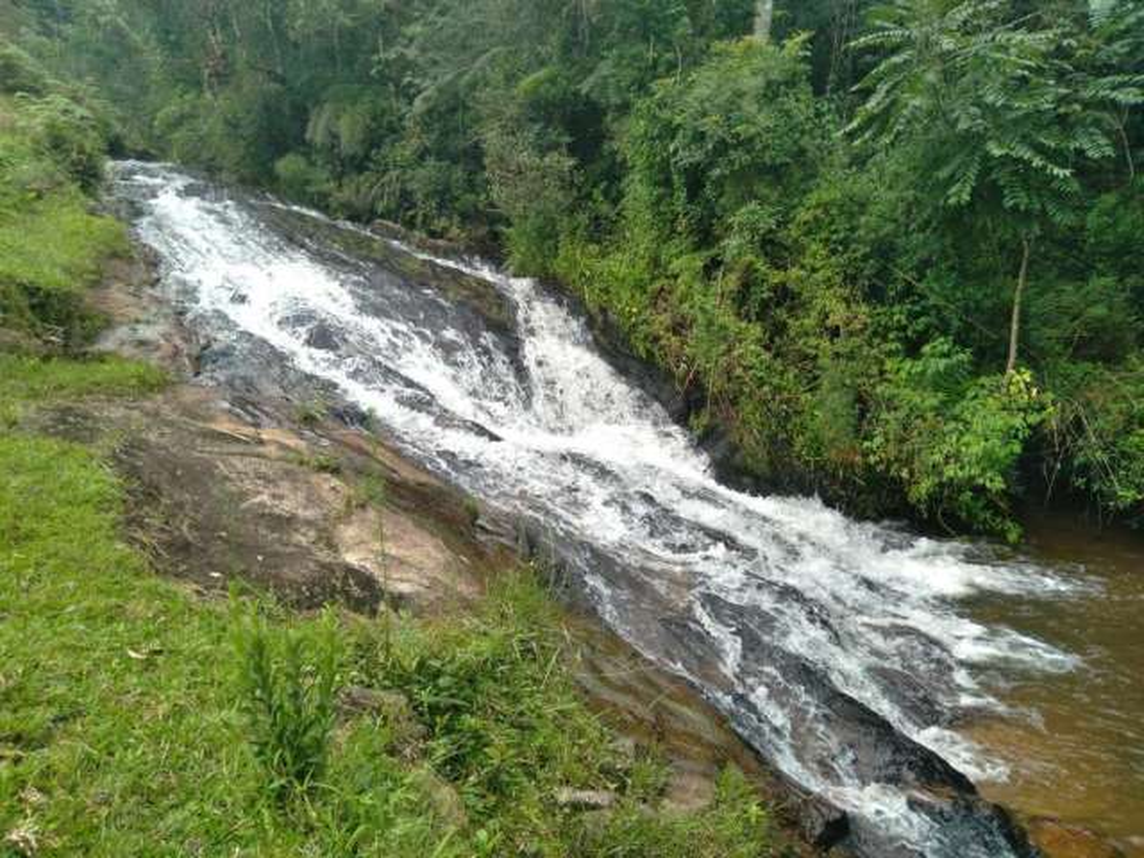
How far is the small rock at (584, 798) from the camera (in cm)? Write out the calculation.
Endpoints: (554, 795), (614, 802)
True span: about 29.7 cm
Span in the image = sqrt((614 - 554)^2 + (802 - 795)^2) = 60 px
Focal length: about 700 px
Distance from the camera = focal length * true span / span in the image = 700 * 29.7 / 60 = 346.5 cm
